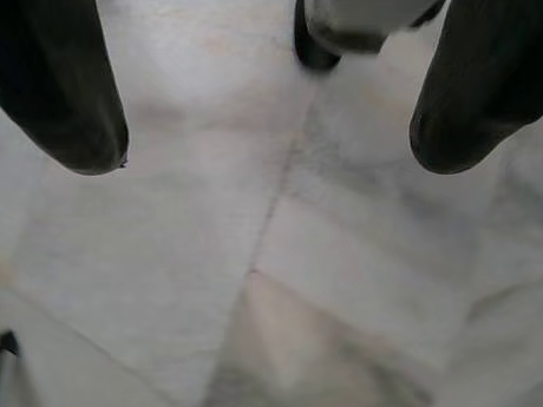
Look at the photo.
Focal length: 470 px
additional distance pixel [142, 337] beyond pixel [71, 157]: 22.8 in.
pixel [383, 363] camera depth: 26.2 in.
3D dist pixel [473, 120] to pixel [52, 148]: 2.9 in.
depth of pixel [260, 64]: 24.4 in.
which farther pixel [52, 148] or pixel [388, 236]: Pixel [388, 236].
